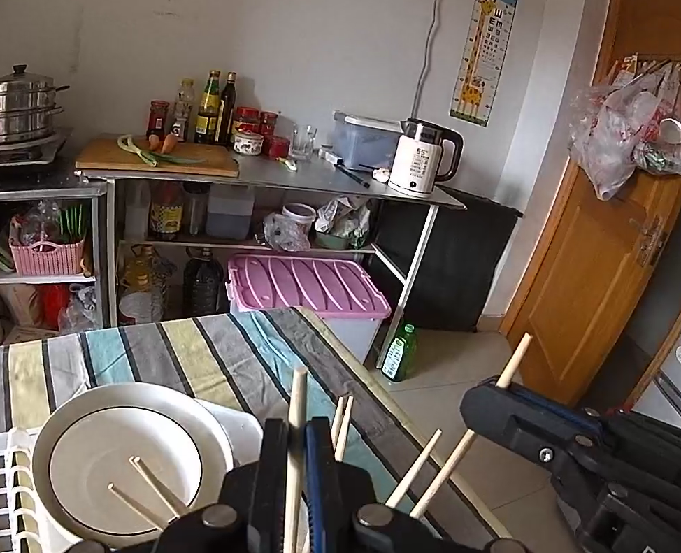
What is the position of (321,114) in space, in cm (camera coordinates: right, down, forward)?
(-5.9, -61.6, 155.2)

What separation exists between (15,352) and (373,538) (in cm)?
50.7

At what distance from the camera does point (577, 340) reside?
5.026 feet

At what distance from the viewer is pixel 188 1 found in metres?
1.177

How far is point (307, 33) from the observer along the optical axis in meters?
1.387

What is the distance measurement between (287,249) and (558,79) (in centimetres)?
146.6

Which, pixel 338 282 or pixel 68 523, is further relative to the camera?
pixel 338 282

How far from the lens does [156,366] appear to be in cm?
45.5

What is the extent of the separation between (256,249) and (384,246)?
518 millimetres

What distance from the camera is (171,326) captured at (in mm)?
527

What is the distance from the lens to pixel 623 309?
1275 mm

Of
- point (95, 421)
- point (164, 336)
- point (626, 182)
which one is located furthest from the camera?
point (626, 182)

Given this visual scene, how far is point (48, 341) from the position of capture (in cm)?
43.2

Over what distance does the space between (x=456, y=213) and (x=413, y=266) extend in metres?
0.455

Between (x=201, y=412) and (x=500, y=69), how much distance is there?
1.983 metres

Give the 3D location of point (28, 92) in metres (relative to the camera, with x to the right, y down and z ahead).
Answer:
(-0.825, -0.535, 0.869)

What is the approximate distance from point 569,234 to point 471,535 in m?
1.754

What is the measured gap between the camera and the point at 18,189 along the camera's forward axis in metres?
0.833

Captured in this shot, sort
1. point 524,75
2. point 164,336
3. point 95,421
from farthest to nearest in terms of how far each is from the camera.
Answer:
point 524,75 → point 164,336 → point 95,421

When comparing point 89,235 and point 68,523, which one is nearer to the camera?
point 68,523

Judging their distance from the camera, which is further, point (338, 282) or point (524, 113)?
point (524, 113)

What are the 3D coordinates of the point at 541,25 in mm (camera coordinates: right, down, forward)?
(1008, -1241, 1681)

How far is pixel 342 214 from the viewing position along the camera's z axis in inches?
64.72
